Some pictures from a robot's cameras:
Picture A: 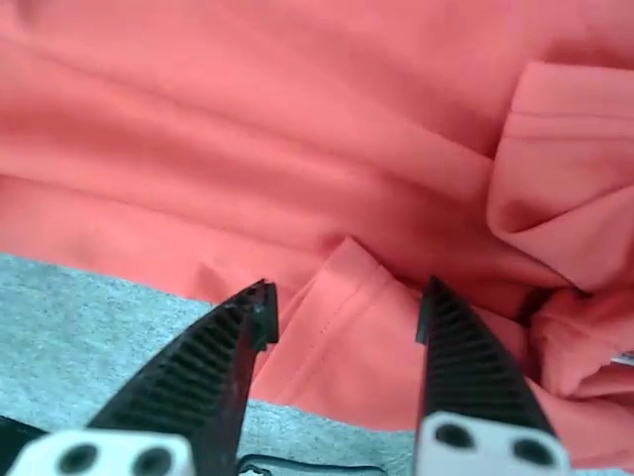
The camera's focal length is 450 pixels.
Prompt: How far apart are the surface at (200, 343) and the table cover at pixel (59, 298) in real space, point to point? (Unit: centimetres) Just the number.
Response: 12.6

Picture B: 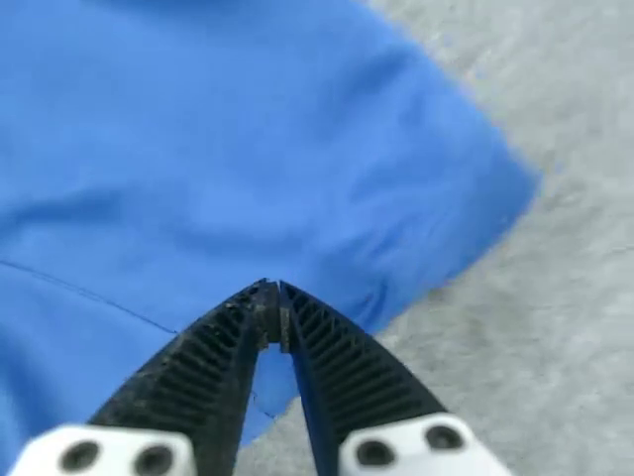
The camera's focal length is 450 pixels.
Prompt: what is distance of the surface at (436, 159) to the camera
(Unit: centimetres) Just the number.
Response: 16.6

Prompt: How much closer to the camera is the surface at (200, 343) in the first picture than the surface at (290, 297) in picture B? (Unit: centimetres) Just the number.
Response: 2.1

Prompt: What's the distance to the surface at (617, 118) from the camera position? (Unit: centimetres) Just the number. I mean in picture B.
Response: 17.6

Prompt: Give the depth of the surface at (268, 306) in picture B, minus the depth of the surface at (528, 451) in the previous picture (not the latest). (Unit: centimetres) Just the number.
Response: 4.7

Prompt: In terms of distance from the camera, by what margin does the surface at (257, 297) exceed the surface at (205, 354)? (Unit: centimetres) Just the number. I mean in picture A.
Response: 2.4

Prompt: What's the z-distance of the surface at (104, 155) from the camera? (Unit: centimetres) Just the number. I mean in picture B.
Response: 14.8

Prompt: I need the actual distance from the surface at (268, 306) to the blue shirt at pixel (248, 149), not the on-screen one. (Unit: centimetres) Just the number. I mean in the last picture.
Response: 6.1

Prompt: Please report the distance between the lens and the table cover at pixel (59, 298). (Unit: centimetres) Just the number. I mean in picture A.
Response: 19.6

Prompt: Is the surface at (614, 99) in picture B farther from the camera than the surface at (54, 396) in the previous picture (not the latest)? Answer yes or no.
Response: No.

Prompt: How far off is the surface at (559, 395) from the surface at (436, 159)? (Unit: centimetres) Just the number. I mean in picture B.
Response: 12.2

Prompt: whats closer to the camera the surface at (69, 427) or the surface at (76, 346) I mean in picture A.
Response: surface at (76, 346)

